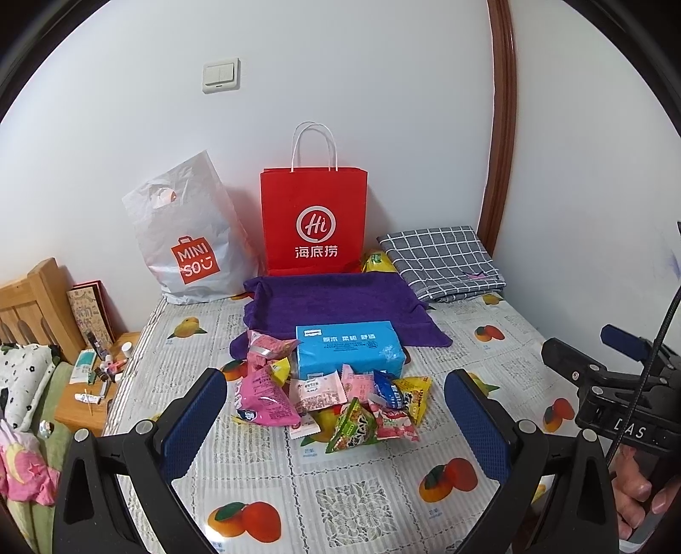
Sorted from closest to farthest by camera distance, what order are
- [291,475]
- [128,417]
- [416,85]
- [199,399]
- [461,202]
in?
[199,399], [291,475], [128,417], [416,85], [461,202]

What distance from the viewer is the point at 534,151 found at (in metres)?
0.51

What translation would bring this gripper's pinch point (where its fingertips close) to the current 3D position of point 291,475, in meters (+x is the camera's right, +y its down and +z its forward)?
(-0.052, 0.177, 0.123)

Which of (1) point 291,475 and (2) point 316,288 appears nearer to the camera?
(1) point 291,475

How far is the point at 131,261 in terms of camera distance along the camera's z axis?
0.58m

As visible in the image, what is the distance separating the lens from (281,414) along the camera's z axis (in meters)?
0.29

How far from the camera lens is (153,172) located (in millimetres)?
480

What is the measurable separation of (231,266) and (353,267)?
0.28m

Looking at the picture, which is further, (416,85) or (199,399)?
(416,85)

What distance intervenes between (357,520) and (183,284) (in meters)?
0.54

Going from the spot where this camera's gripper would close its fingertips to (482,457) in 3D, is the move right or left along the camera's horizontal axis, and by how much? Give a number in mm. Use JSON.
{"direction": "right", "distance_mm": 51}

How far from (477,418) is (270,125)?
64.6cm

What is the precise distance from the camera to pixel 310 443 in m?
0.29

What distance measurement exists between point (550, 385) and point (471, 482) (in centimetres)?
27.2

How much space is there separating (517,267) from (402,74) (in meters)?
0.66

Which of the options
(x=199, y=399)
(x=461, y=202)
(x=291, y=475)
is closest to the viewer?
(x=199, y=399)

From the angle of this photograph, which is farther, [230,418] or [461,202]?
[461,202]

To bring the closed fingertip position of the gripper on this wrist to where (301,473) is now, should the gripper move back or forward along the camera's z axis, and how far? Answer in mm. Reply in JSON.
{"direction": "forward", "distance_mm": 127}

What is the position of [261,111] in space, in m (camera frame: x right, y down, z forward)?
(-0.174, -0.427, 0.477)

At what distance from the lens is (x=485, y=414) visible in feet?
0.24

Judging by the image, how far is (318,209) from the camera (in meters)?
0.53

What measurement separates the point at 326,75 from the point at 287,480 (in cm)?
76.6

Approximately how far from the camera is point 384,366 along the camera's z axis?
367mm

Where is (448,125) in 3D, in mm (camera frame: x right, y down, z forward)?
(318, -483, 577)

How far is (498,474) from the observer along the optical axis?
5.6 cm

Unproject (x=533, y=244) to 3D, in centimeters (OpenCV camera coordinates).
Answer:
(58.5, -15.2, 60.6)

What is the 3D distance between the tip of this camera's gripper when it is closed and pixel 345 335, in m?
0.26
